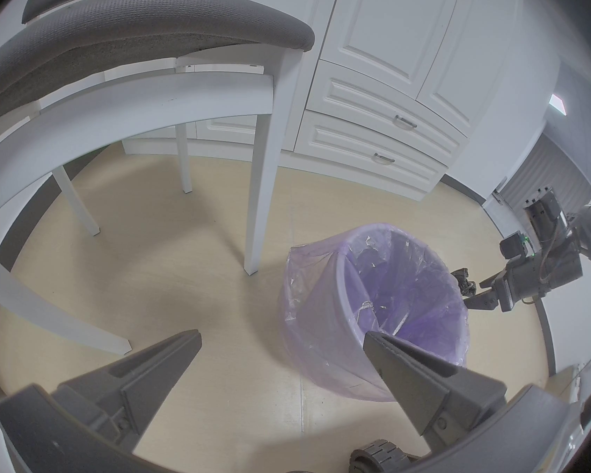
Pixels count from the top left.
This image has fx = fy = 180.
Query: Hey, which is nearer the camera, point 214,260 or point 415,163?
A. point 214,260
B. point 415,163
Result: A
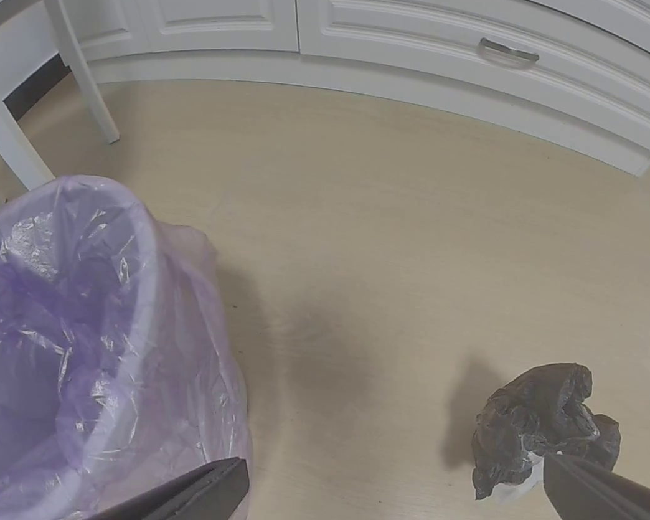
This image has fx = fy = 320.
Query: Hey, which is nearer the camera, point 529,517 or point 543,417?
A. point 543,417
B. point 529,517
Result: A
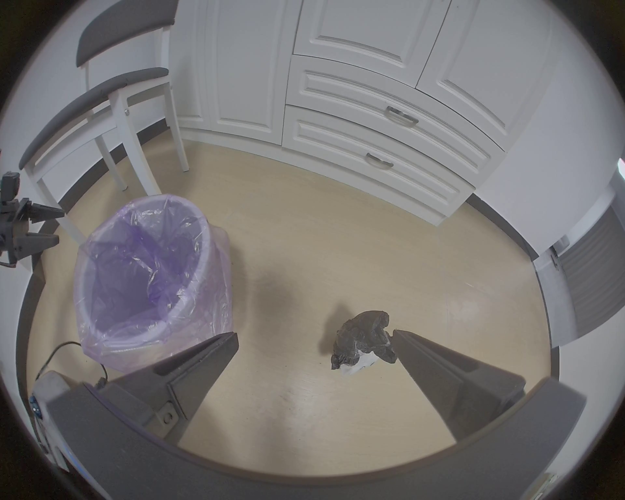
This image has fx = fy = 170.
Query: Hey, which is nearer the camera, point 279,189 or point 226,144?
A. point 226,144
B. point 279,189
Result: B
